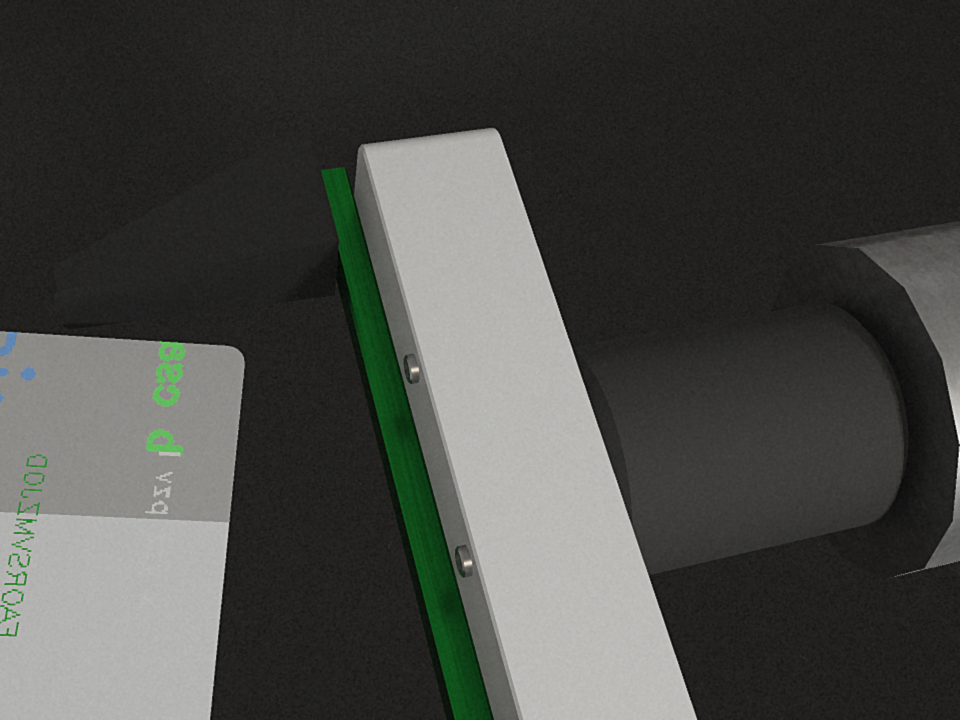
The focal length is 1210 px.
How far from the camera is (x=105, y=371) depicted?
0.210m

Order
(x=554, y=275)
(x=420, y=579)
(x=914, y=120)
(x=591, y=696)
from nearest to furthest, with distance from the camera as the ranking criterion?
(x=591, y=696), (x=420, y=579), (x=554, y=275), (x=914, y=120)

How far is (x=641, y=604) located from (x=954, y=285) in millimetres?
79

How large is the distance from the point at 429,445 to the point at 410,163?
5.1 centimetres

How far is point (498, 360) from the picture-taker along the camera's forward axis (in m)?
0.198

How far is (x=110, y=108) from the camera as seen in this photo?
148.5 cm

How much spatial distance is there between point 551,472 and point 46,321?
48.99 inches

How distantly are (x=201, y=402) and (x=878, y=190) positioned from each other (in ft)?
4.358

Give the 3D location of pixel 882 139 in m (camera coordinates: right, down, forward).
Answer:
(0.484, -0.265, 1.455)

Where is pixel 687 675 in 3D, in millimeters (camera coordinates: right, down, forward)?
(195, 296, 1135)

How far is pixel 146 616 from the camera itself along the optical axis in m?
0.192

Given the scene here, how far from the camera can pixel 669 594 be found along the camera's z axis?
46.24 inches

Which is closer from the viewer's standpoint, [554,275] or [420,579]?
[420,579]

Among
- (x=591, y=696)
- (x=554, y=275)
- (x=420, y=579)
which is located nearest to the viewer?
(x=591, y=696)

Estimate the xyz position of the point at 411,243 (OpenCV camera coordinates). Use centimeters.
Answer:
(-1.2, -2.0, 20.6)

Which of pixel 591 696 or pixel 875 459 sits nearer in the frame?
pixel 591 696

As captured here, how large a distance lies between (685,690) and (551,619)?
22 millimetres

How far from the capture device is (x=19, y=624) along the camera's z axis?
0.189 m

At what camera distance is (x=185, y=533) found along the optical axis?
19.9cm

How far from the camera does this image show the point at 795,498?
0.673 feet

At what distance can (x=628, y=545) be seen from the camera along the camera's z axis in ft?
0.612

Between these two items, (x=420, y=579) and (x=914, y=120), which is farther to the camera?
(x=914, y=120)

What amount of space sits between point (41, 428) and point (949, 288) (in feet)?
0.511
